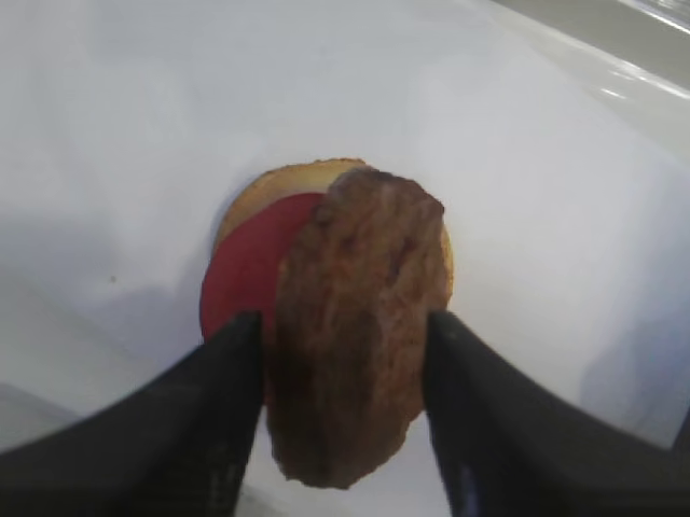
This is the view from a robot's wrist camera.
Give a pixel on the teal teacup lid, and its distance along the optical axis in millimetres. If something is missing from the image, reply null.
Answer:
null
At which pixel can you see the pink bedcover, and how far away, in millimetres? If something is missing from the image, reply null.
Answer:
null
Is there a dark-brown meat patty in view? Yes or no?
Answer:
yes
